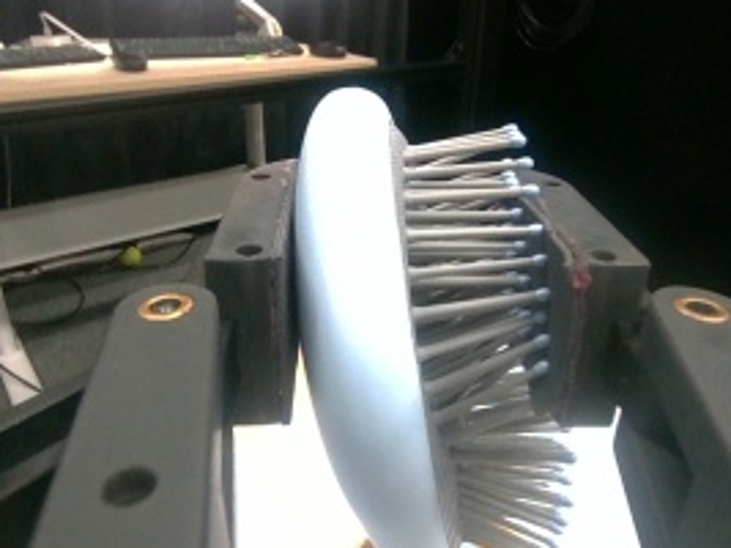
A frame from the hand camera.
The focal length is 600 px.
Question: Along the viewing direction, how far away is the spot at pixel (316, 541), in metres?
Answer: Around 0.330m.

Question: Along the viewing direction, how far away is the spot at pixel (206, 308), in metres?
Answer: Around 0.081m.

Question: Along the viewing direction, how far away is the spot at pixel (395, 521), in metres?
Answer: Around 0.092m.

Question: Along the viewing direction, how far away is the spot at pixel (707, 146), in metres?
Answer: Around 1.136m.

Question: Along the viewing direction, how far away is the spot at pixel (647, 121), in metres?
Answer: Around 1.228m.

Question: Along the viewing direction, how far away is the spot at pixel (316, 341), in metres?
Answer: Around 0.091m.

